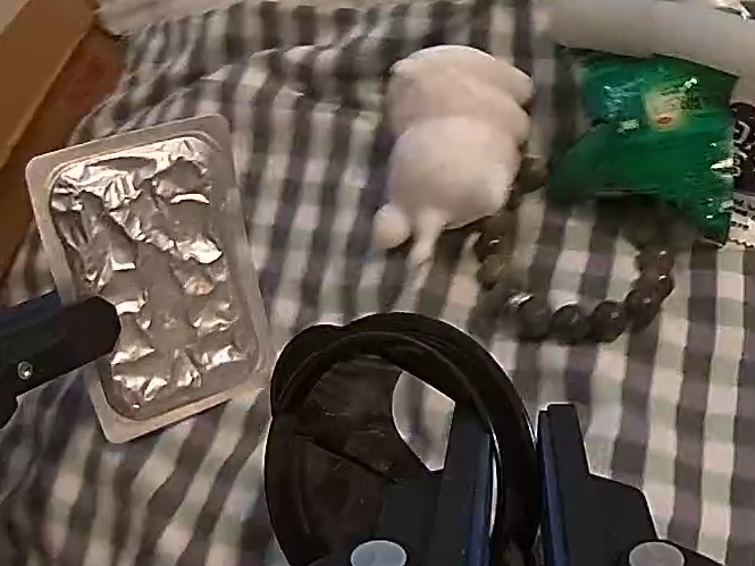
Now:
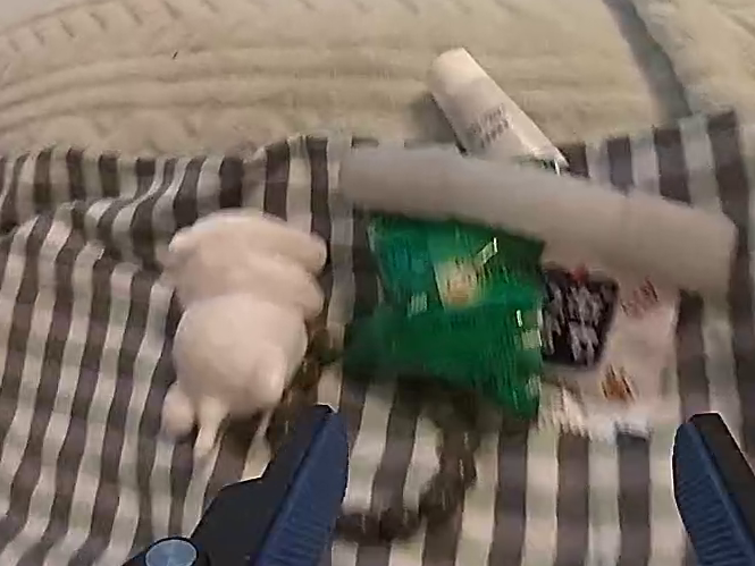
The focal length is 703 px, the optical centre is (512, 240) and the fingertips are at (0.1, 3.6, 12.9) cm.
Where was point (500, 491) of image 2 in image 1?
[692, 301]
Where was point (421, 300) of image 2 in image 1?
[632, 124]
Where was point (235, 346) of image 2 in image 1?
[456, 162]
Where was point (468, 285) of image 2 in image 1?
[672, 114]
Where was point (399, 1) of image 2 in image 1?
out of view
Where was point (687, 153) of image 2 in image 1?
out of view
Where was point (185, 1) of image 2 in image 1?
out of view
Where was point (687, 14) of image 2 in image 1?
out of view
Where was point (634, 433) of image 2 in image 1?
out of view
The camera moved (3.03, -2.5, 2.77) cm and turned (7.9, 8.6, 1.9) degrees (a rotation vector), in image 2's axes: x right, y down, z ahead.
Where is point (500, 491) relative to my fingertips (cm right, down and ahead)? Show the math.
Match in image 1: (692, 301)
Lens distortion: too large to triangulate
Depth: about 19.9 cm
Right of the camera: about -0.4 cm
Down from the camera: about 7.5 cm
From the fingertips = (right, down, depth) - fingertips = (-0.4, 7.5, 19.9) - (0.1, 3.6, 12.9) = (-0.5, 3.9, 7.0) cm
Between the fingers? no
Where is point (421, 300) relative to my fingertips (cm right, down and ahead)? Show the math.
Match in image 1: (632, 124)
Lens distortion: small
Without the rotation = (632, 124) rotated by (-7.9, -8.6, -1.9) degrees = (522, 221)
Shift in x = 522 - 421 = 101 px
Pixels from centre = 522 - 512 = 10 px
Depth = (focal length * move right - pixels from centre * move ahead) / shift = (703 * 3.03 - 10 * 2.77) / 101 = (2130.09 - 27.7) / 101 = 2102.39 / 101 = 20.8 cm
Right of the camera = (x - centre x) * depth / focal length = (421 - 512) * 20.8 / 703 = -2.7 cm
Down from the camera = (y - centre y) * depth / focal length = (300 - 240) * 20.8 / 703 = 1.8 cm
From the fingertips = (right, down, depth) - fingertips = (-2.7, 1.8, 20.8) - (0.1, 3.6, 12.9) = (-2.8, -1.8, 7.9) cm
Between the fingers? no
